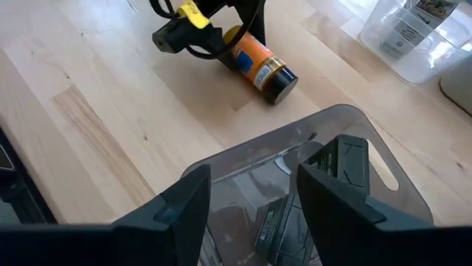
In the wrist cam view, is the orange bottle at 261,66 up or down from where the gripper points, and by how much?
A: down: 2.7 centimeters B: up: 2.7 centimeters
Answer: B
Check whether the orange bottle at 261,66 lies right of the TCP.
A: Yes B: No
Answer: A
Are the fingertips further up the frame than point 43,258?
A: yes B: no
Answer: A
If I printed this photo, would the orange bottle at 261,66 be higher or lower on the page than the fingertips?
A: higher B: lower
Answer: A
